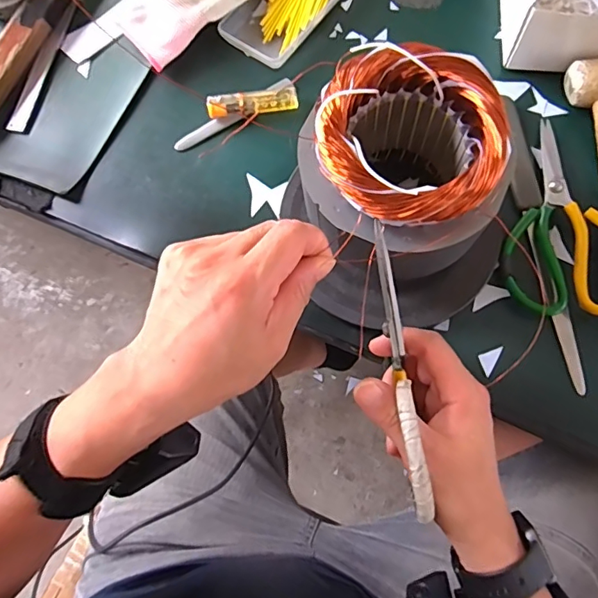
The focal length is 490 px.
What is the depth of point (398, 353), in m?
0.29
